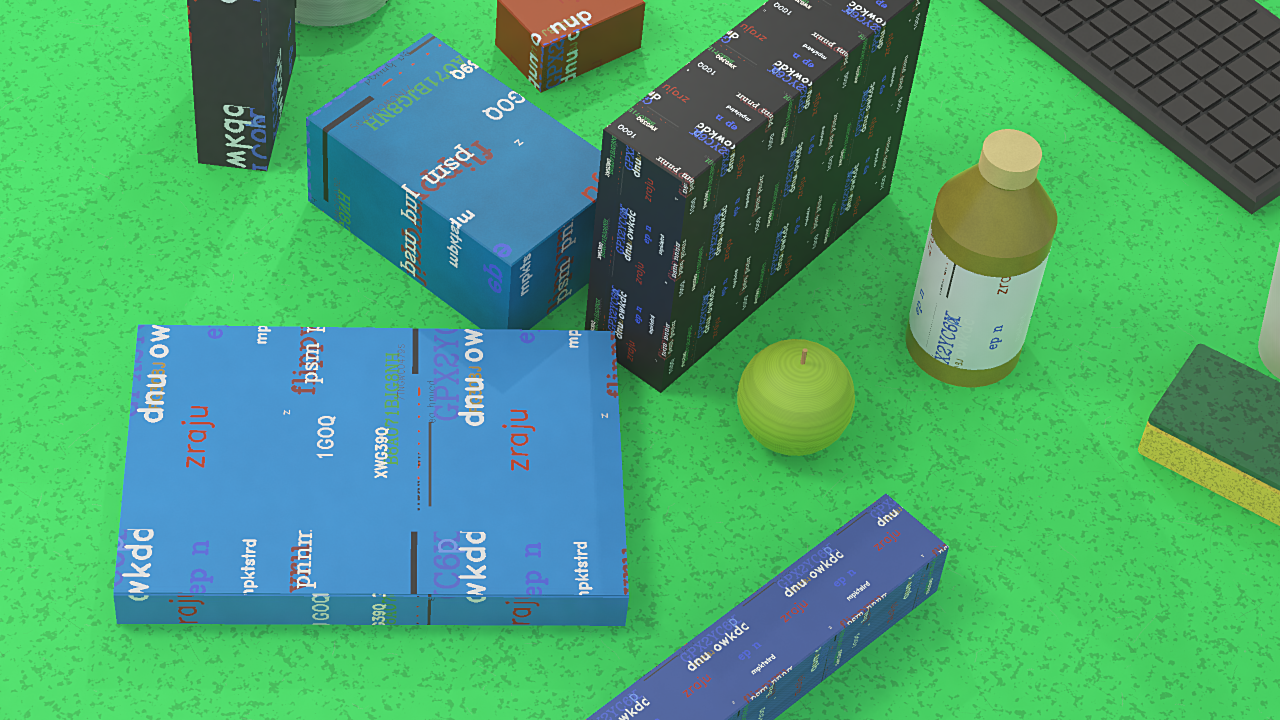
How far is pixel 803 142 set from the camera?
1419mm

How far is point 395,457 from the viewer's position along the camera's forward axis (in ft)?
4.541

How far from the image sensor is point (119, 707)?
130.8 cm

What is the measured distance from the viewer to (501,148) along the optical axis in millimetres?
1470

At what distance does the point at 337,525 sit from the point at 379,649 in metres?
0.065

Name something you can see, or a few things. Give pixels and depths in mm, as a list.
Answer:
- book (372, 478): 1375 mm
- box (458, 185): 1450 mm

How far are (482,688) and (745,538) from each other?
16.3cm

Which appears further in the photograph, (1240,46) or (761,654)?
(1240,46)

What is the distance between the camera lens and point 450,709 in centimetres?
132.1

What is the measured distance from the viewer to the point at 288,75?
157.6 centimetres

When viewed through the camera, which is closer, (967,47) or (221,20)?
(221,20)

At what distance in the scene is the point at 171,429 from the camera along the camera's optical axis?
1.385m

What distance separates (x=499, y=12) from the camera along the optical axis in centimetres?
159.3

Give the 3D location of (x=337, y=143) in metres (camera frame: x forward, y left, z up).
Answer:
(1.467, 0.162, 0.116)

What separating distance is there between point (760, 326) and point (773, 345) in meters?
0.073

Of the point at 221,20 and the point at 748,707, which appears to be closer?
the point at 748,707

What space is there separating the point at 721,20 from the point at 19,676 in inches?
23.48

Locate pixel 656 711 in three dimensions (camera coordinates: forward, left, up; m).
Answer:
(1.282, -0.008, -0.164)
